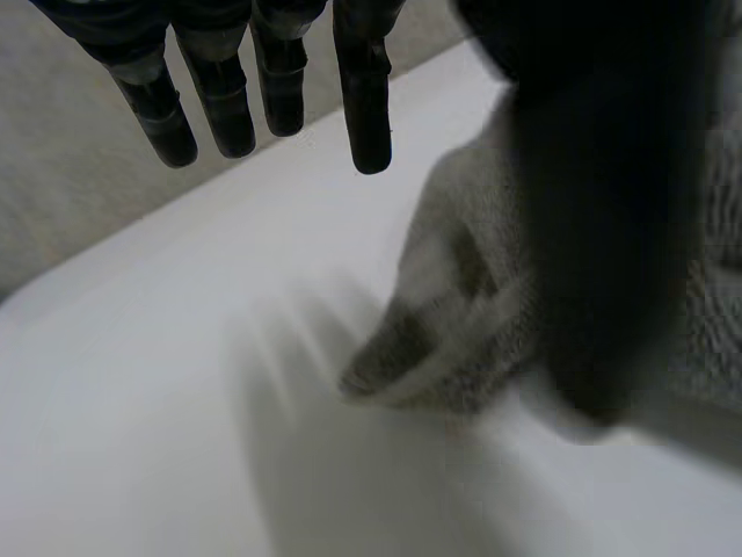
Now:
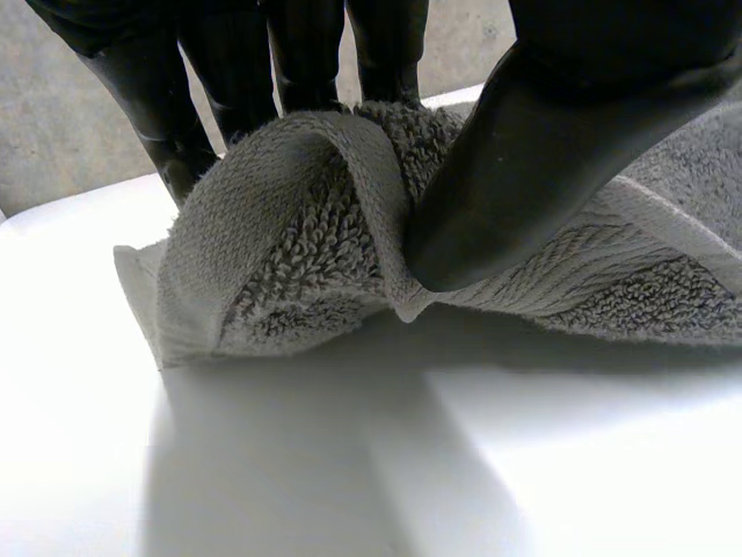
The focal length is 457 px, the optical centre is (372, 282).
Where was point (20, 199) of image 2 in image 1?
[4, 283]
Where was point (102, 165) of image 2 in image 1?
[82, 225]
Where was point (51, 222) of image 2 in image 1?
[45, 309]
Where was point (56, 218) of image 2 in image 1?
[48, 303]
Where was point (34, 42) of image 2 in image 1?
out of view
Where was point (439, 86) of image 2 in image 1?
[425, 53]
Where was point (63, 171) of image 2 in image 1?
[42, 242]
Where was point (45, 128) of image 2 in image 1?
[10, 201]
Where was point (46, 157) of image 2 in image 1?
[20, 231]
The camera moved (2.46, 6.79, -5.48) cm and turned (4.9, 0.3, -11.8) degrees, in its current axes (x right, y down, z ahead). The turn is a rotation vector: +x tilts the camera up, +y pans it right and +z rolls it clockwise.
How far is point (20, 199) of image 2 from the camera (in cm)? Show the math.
Match in image 1: (4, 283)
Lens distortion: small
Corrected for the turn = (4, 283) rotated by (-4.9, -0.3, 11.8) degrees = (5, 246)
Shift in y = 246 - 199 = 47 px
Pixels from centre = 246 - 282 = -36 px
Depth = (focal length × move down - pixels from centre × move ahead) / shift = (457 × 6.79 - (-36) × (-5.48)) / 47 = (3103.03 - 197.28) / 47 = 2905.75 / 47 = 61.8 cm
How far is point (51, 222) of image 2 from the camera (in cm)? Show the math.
Match in image 1: (45, 309)
Lens distortion: small
Corrected for the turn = (45, 309) rotated by (-4.9, -0.3, 11.8) degrees = (38, 280)
Shift in y = 280 - 222 = 58 px
Pixels from centre = 280 - 282 = -2 px
Depth = (focal length × move down - pixels from centre × move ahead) / shift = (457 × 6.79 - (-2) × (-5.48)) / 58 = (3103.03 - 10.96) / 58 = 3092.07 / 58 = 53.3 cm
